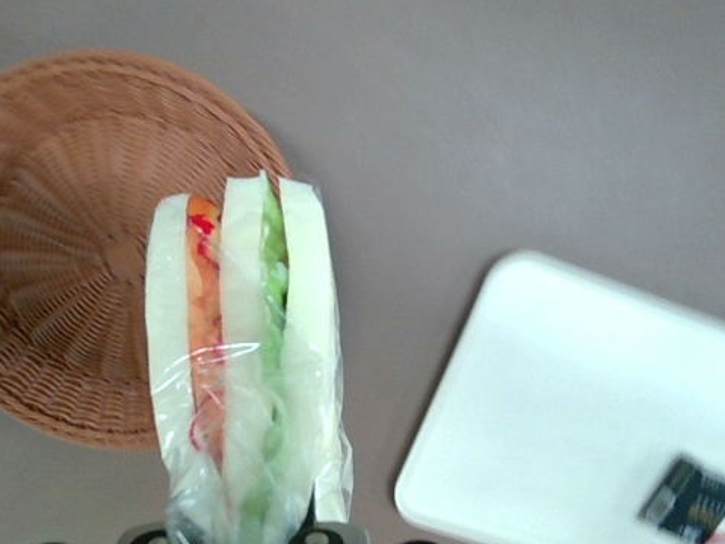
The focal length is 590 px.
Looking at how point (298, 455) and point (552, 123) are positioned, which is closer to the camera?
point (298, 455)

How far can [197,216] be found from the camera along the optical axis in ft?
0.533

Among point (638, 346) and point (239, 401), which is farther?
point (638, 346)

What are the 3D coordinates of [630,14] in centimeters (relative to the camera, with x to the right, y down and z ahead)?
(20.3, -19.6, 47.0)

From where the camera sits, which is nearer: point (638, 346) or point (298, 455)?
point (298, 455)

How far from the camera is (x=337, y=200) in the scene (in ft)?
1.562

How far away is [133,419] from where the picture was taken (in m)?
0.454

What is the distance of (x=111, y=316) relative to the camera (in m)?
0.462

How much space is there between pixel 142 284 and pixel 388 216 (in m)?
0.210

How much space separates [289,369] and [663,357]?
1.593ft

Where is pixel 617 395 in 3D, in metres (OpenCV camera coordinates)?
(0.227, 0.111, 0.535)

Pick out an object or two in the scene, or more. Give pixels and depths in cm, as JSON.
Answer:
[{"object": "sandwich", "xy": [240, 370], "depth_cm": 13.4}, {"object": "basket", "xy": [47, 234], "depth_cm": 44.8}]

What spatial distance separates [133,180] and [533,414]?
395mm

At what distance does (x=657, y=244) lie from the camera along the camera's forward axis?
51.0 centimetres

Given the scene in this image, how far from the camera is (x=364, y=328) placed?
50.2 centimetres

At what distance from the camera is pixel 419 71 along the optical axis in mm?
462

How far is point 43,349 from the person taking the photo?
464 millimetres

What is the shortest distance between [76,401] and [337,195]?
0.883ft
